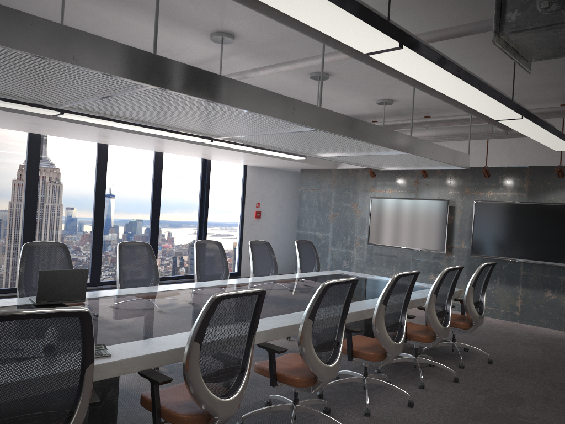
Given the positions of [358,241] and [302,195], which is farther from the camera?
[302,195]

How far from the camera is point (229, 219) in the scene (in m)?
10.8

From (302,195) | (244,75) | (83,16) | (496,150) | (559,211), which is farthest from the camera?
(302,195)

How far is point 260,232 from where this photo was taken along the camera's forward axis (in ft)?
37.7

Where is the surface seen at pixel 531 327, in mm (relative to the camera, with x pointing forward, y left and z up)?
(7662, -3892, -1801)

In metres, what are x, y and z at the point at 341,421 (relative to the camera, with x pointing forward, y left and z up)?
(3.77, -0.46, -1.61)

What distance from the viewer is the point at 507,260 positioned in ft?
26.5

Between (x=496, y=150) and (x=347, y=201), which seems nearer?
(x=496, y=150)

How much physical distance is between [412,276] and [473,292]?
1.76 meters

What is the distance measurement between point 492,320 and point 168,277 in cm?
598

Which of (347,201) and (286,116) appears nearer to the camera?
(286,116)

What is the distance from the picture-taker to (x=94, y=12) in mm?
4630

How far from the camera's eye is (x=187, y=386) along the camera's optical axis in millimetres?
2603

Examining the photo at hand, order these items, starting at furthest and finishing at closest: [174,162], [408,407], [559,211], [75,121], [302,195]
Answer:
[302,195], [174,162], [559,211], [75,121], [408,407]

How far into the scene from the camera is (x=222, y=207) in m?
10.6

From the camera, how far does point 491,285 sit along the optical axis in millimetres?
8218

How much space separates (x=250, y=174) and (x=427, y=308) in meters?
7.04

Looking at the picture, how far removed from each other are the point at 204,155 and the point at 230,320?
22.5 ft

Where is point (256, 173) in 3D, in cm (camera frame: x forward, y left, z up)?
(1132, 59, 90)

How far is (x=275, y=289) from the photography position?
525cm

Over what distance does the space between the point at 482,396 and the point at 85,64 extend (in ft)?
13.9

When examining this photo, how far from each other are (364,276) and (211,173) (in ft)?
15.8

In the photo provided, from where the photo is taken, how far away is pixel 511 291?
26.3 feet
